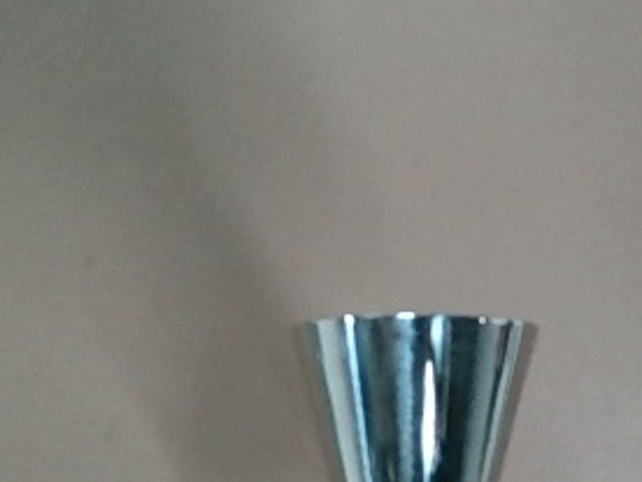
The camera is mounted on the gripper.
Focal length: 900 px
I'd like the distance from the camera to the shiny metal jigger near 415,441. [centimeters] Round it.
13
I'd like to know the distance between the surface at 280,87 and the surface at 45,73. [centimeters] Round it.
9
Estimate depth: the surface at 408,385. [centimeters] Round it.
13
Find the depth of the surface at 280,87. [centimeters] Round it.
36
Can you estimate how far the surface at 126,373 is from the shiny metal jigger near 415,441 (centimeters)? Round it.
26
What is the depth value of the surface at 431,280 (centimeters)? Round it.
36
